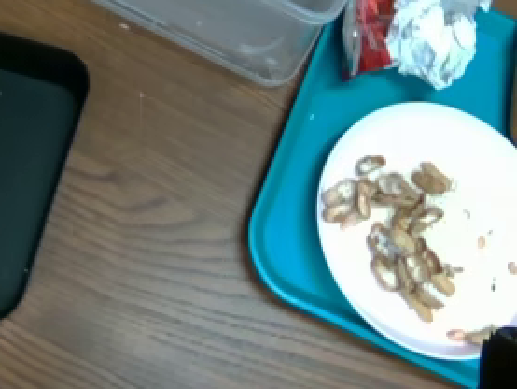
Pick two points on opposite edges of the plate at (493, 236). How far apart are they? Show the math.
Actual size ≈ 17.1 cm
Edge pixels: (375, 111), (485, 323)
Size in pixels = √((485 - 375)² + (323 - 111)²) = 239 px
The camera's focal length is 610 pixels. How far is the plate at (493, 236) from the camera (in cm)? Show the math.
Depth = focal length · actual size / size in pixels = 610 · 17.1 / 239 = 43.6 cm
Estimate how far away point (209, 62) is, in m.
0.473
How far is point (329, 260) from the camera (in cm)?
42.2
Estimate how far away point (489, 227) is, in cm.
45.1
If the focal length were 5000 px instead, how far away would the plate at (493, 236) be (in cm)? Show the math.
Depth = focal length · actual size / size in pixels = 5000 · 17.1 / 239 = 357.7 cm
